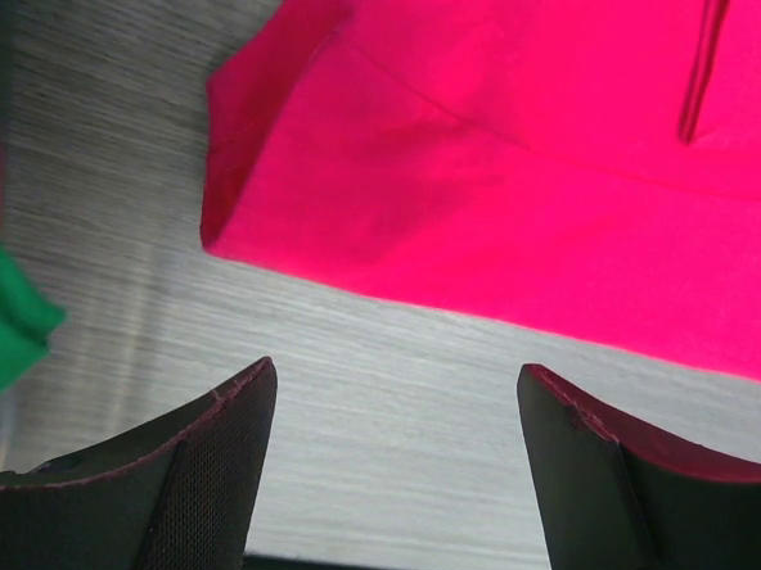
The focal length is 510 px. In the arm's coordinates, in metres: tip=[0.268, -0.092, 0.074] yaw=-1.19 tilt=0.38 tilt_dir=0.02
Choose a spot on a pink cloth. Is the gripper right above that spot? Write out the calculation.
Pink cloth: pixel (498, 159)
Spot straight below the gripper: (382, 283)
Gap right in the picture ~ 0.042 m
Gap up in the picture ~ 0.048 m
Picture right, in the arm's axes = (cos(yaw), sin(yaw)) = (cos(-1.19), sin(-1.19)) = (0.372, -0.928)
Picture up, in the arm's axes = (-sin(yaw), cos(yaw)) = (0.928, 0.372)
Move = gap right * picture right + gap up * picture up = 0.042 * (0.372, -0.928) + 0.048 * (0.928, 0.372) = (0.060, -0.021) m
Goal = tip + move = (0.268, -0.092) + (0.060, -0.021) = (0.328, -0.113) m
Distance to move = sqrt(0.060**2 + (-0.021)**2) = 0.064 m
Lined up (within 0.02 m)? 0.064 >= 0.02, so no
